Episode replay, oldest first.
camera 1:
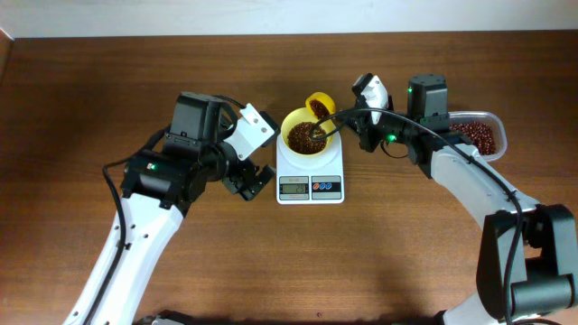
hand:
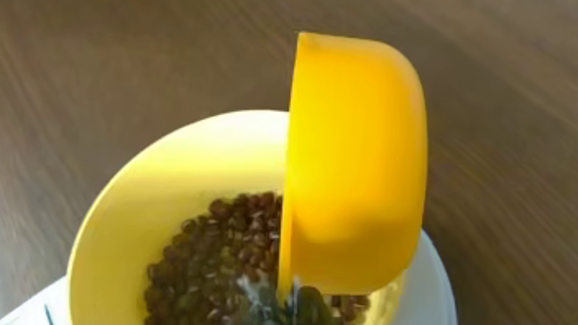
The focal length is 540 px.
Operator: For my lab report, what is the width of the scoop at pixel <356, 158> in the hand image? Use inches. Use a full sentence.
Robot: From the image, the width of the scoop at pixel <356, 158> in the hand image is estimated at 1.2 inches.
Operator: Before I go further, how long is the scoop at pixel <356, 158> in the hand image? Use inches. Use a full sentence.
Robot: Physically, the scoop at pixel <356, 158> in the hand image is about 2.3 inches in length.
